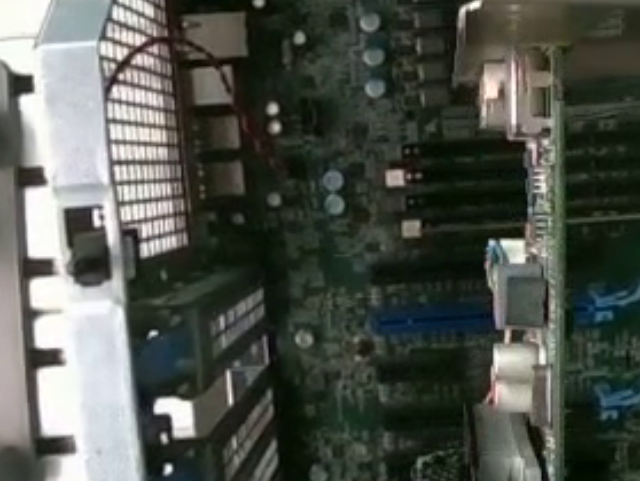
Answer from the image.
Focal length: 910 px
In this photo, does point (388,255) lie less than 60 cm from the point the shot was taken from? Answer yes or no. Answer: Yes.
